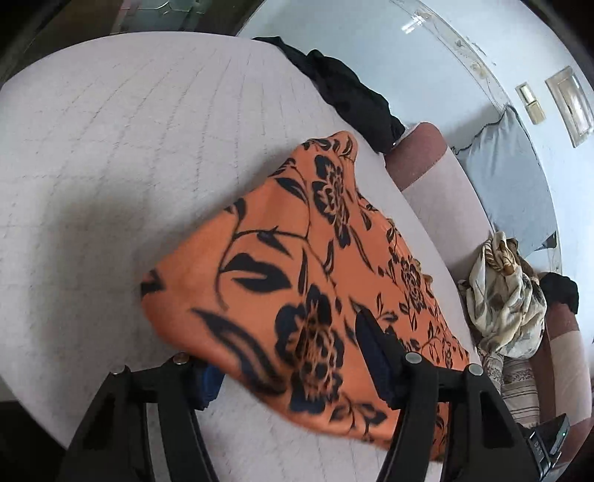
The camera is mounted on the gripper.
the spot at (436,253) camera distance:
21.6 inches
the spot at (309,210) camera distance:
5.7 inches
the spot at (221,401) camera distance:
4.1 inches
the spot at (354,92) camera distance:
16.4 inches
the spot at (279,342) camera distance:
3.7 inches
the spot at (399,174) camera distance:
21.2 inches
